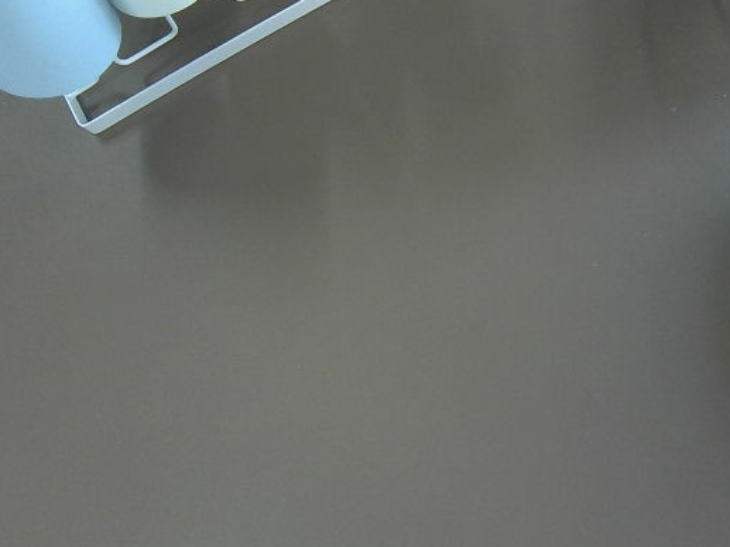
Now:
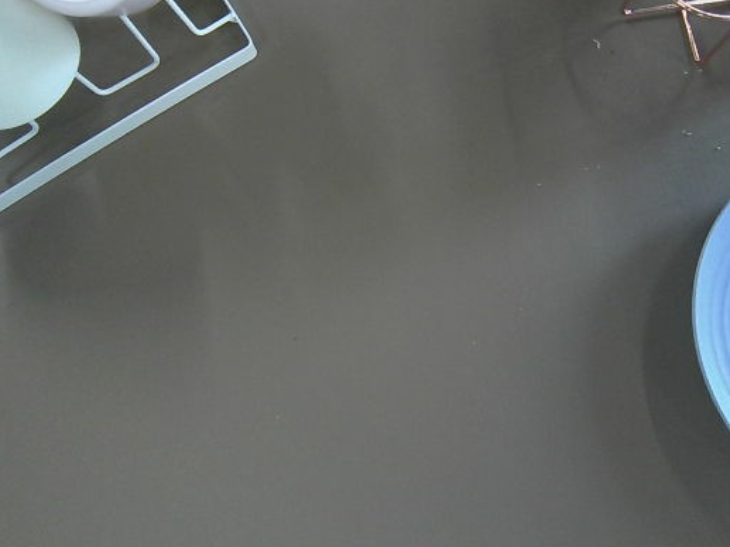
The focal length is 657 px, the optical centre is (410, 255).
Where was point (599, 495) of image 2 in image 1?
[716, 429]
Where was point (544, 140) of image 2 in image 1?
[681, 63]
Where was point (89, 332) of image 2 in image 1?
[215, 229]
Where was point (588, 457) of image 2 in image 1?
[706, 390]
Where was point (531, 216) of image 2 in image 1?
[663, 141]
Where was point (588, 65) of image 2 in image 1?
out of view
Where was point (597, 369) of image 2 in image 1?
[723, 302]
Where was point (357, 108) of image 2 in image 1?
[487, 23]
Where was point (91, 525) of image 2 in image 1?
[208, 410]
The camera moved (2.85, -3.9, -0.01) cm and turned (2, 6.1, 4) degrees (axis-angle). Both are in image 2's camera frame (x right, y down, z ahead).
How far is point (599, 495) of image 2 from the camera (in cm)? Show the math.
Match in image 1: (716, 429)
Lens distortion: small
Without the rotation = (716, 429) rotated by (-2, -6.1, -4) degrees = (649, 427)
Disparity in y = 427 - 495 = -68 px
Pixels from centre = 427 - 255 = 172 px
Depth = (focal length · move down - pixels from centre · move ahead) / disparity = (657 · (-3.9) - 172 · (-0.01)) / (-68) = (-2562.3 - (-1.72)) / (-68) = -2560.58 / (-68) = 37.7 cm
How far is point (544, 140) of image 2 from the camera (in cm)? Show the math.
Match in image 1: (681, 63)
Lens distortion: small
Without the rotation = (681, 63) rotated by (-2, -6.1, -4) degrees = (588, 79)
Disparity in y = 79 - 140 = -61 px
Pixels from centre = 79 - 255 = -176 px
Depth = (focal length · move down - pixels from centre · move ahead) / disparity = (657 · (-3.9) - (-176) · (-0.01)) / (-61) = (-2562.3 - 1.76) / (-61) = -2564.06 / (-61) = 42.0 cm
